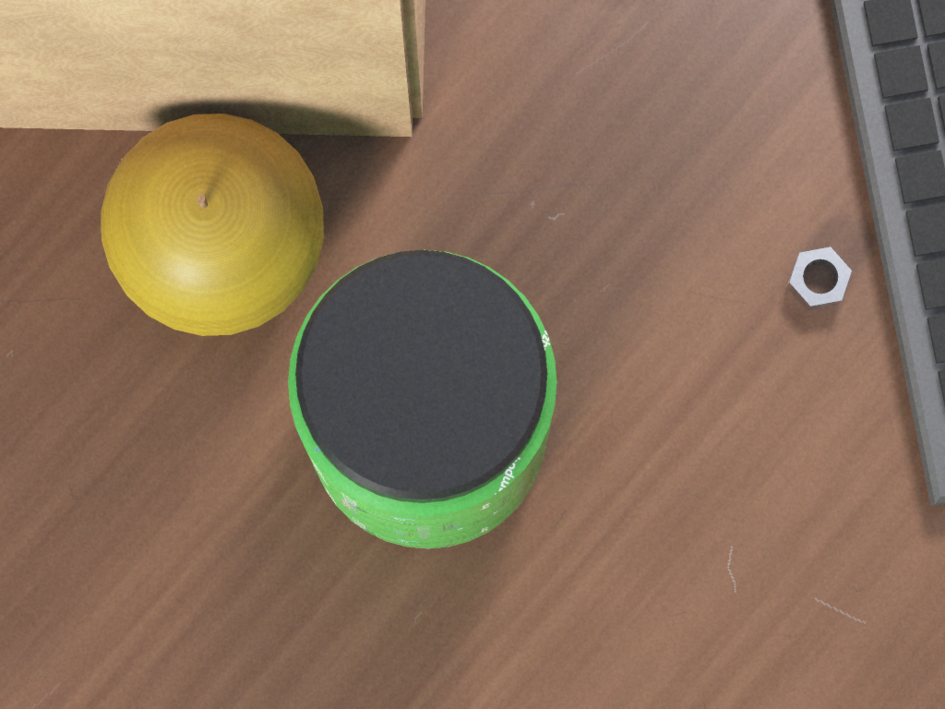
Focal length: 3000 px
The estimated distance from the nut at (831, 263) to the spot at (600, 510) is 11.8 cm.
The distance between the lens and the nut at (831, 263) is 104.6 cm.
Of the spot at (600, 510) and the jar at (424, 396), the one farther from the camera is the spot at (600, 510).
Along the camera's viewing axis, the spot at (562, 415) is 104.8 cm out.
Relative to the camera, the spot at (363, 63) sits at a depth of 95.6 cm.
